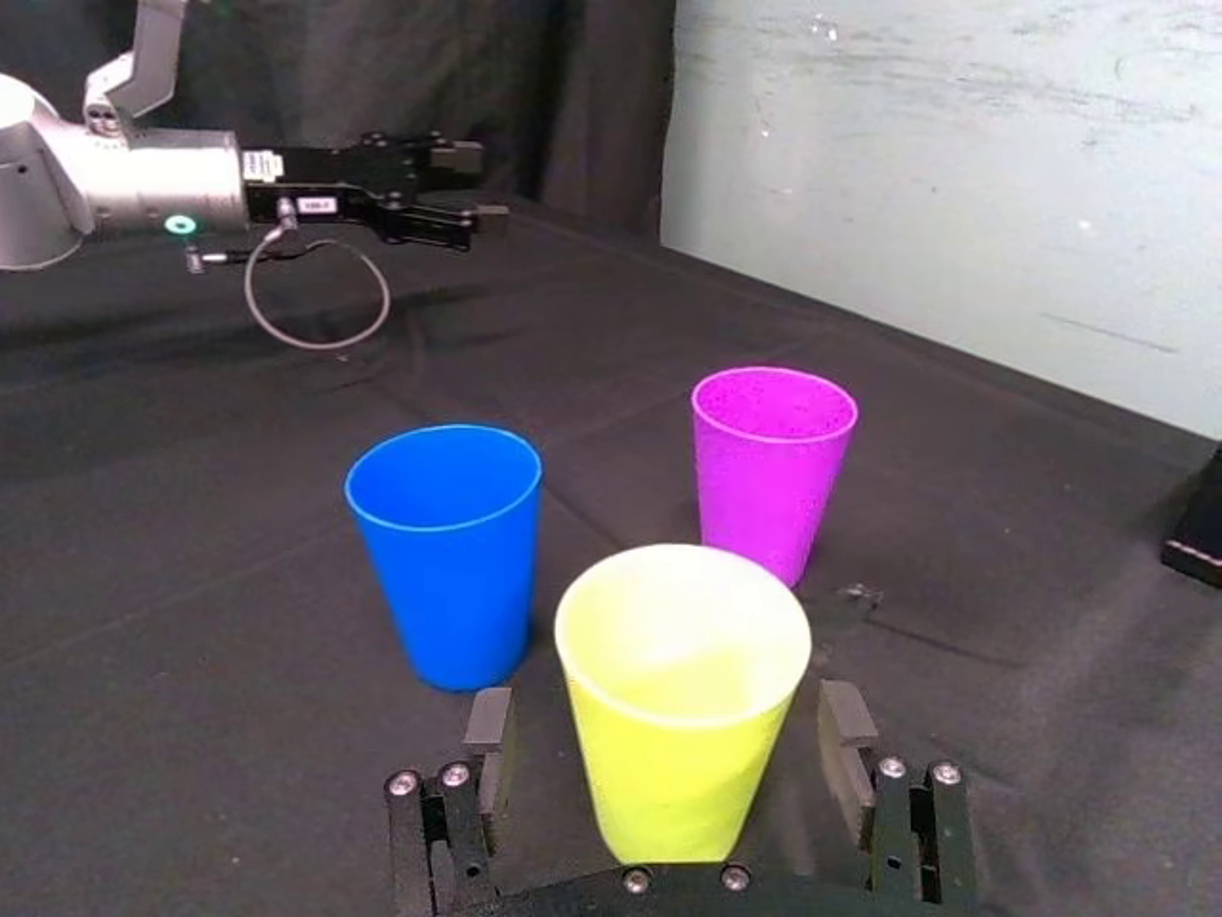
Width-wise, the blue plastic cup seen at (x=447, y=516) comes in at 5.4 centimeters.
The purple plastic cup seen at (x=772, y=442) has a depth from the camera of 26.6 centimeters.
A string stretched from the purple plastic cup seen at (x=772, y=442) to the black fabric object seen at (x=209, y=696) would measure 22.3 centimeters.
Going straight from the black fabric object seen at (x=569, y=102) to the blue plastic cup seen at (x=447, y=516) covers 82.3 centimeters.
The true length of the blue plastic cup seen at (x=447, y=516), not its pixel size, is 9.3 centimeters.
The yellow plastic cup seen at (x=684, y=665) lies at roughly 22.5 centimeters from the camera.
